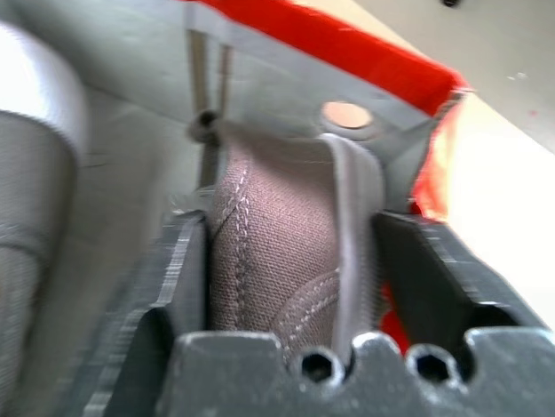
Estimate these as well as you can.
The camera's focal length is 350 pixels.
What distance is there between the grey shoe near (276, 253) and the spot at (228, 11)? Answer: 66 mm
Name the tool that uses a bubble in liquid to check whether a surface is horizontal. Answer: That tool is a spirit level.
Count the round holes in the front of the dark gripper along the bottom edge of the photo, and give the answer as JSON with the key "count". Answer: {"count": 2}
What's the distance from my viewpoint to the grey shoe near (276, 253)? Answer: 87 mm
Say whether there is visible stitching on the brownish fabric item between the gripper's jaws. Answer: Yes, there is visible stitching on the fabric.
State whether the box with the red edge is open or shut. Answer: The box is open.
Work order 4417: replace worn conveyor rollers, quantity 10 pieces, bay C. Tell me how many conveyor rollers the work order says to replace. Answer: The work order says to replace 10 conveyor rollers.
